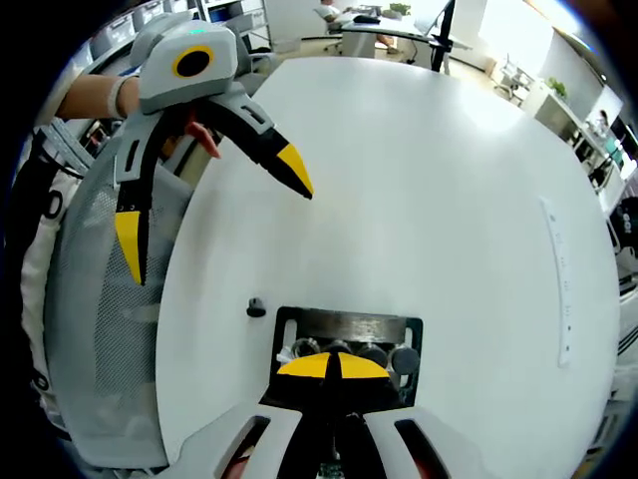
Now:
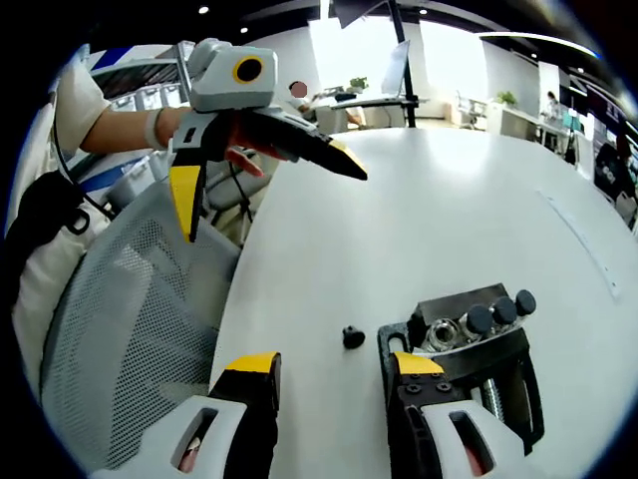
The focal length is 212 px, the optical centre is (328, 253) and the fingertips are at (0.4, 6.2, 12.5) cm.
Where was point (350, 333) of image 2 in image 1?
[252, 306]
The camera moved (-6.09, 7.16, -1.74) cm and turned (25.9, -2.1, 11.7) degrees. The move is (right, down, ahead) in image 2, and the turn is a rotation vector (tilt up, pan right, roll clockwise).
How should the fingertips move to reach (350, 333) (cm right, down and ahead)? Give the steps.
In image 1: (252, 306)
Lens distortion: small
Corrected for the turn = (252, 306) rotated by (-25.9, 2.1, -11.7) degrees = (268, 448)
Disparity in y = 448 - 333 = 115 px
Pixels from centre = 448 - 253 = 195 px
Depth = (focal length * move down - pixels from centre * move ahead) / disparity = (212 * 7.16 - 195 * (-1.74)) / 115 = (1517.92 - (-339.3)) / 115 = 1857.22 / 115 = 16.1 cm
Right of the camera ≈ 1.8 cm
Down from the camera ≈ 6.4 cm
Offset = (right, down, depth) - fingertips = (1.8, 6.4, 16.1) - (0.4, 6.2, 12.5) = (1.4, 0.2, 3.6) cm
Would the fingertips close on that exact spot? no
